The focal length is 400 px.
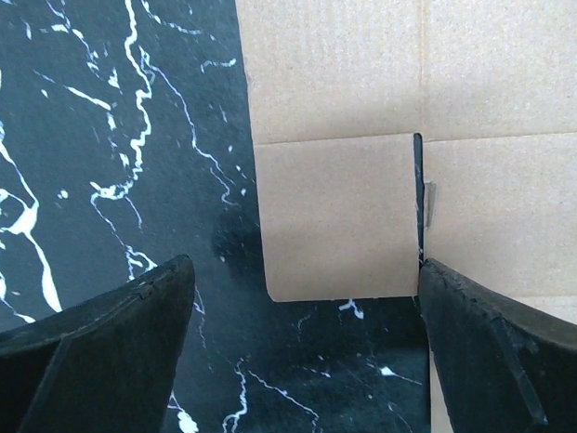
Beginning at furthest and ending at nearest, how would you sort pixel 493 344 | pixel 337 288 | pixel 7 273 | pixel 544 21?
pixel 7 273 → pixel 337 288 → pixel 544 21 → pixel 493 344

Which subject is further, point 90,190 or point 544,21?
point 90,190

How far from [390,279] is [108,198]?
0.117m

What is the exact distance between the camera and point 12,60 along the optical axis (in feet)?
0.517

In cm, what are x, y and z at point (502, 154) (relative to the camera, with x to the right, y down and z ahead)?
(7.3, -2.1, 13.3)

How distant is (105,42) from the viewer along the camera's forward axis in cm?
14.9

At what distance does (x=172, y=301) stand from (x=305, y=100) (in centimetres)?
8.0

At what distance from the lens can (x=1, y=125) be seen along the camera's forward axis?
0.543 feet

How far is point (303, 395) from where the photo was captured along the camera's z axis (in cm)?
17.4

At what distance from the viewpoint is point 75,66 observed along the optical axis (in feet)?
0.504

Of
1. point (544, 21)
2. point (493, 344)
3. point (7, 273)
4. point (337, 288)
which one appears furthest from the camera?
point (7, 273)

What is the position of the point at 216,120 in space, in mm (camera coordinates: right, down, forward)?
(-26, -35, 149)

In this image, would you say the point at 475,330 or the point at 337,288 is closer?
the point at 475,330

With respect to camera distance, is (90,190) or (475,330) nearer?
(475,330)

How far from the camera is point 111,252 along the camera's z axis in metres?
0.172

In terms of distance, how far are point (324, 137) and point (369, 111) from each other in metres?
0.018

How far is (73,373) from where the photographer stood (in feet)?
0.253

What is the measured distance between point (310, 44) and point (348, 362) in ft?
0.408

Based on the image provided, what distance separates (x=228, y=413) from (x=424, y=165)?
5.46 inches

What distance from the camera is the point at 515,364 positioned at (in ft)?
0.254

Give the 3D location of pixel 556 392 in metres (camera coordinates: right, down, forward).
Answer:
(0.045, 0.030, 0.064)

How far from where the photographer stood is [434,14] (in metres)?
0.126

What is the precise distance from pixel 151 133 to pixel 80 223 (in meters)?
0.051
